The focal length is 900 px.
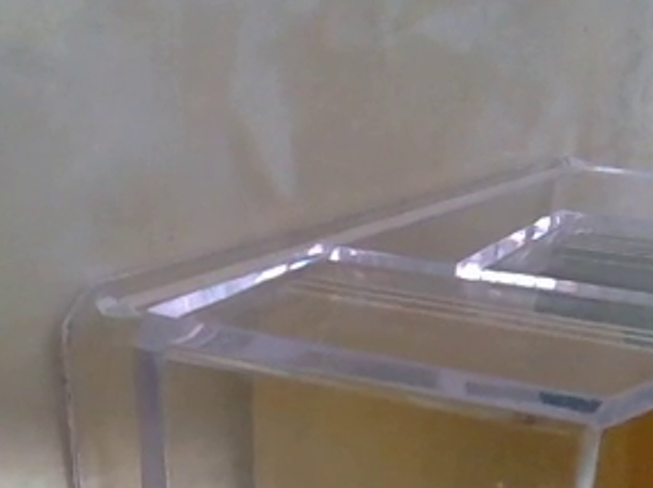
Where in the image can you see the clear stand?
(339, 324)

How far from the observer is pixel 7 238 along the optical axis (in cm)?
7.9

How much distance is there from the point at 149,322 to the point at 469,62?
61 mm

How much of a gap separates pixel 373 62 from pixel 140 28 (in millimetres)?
35

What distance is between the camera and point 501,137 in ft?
0.45

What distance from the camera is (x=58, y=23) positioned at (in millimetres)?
79

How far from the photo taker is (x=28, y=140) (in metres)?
0.08

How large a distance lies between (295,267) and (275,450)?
2.3cm

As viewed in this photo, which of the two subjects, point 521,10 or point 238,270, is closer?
point 238,270

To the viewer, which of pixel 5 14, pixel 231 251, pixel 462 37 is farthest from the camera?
pixel 462 37

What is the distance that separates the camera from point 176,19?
3.49 inches

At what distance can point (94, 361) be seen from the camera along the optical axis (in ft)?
0.29

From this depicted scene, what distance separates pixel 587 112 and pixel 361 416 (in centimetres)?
8.4

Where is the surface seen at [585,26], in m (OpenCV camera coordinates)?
(0.040, -0.034, 0.148)

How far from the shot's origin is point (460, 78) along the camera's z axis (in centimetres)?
12.6

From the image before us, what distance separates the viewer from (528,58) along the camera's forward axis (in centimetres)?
13.8

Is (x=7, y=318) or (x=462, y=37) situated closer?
(x=7, y=318)

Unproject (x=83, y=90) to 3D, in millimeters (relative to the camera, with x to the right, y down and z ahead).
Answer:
(-22, -14, 82)
